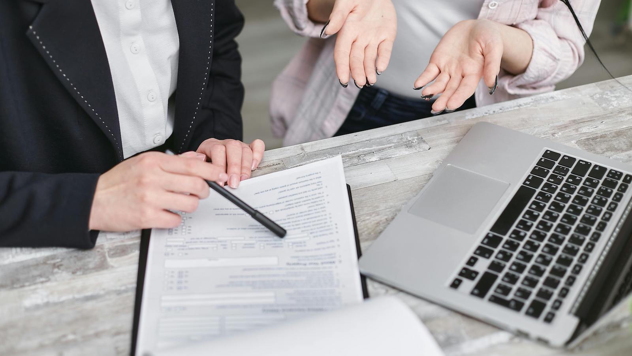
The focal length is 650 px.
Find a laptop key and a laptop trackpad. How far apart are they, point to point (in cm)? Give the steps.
Laptop key: pixel (513, 210), depth ≈ 63.0 cm
Laptop trackpad: pixel (459, 198), depth ≈ 65.1 cm
Offset in the image plane ≈ 4.9 cm
Depth offset = 65.1 − 63.0 = 2.1 cm
Distance = √(offset in the image plane² + depth offset²) = √(4.9² + 2.1²) = 5.3 cm
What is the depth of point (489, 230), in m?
0.609
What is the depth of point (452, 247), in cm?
59.5
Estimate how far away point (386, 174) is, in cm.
70.2
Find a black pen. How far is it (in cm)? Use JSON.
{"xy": [245, 207], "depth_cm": 62.8}
